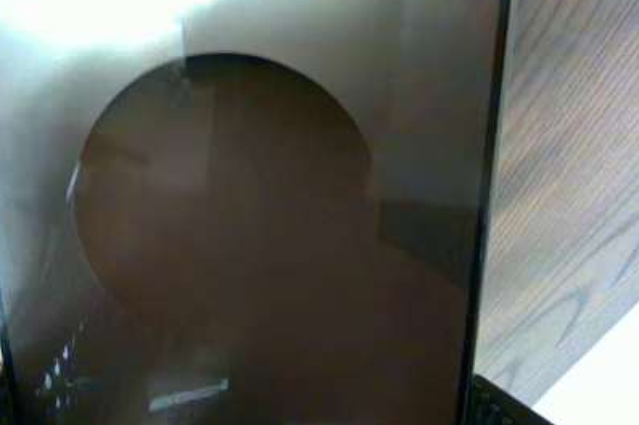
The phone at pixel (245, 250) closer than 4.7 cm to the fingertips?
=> yes
